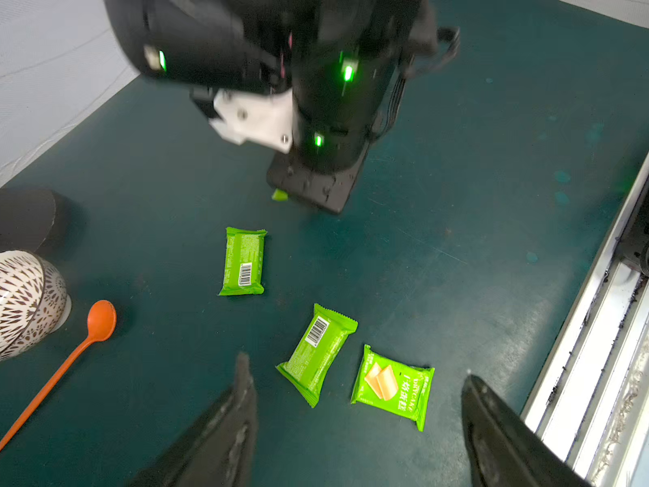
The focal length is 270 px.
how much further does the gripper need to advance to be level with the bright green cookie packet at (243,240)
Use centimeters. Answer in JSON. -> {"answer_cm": 23.1}
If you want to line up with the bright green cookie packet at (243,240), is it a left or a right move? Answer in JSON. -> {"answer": "left"}
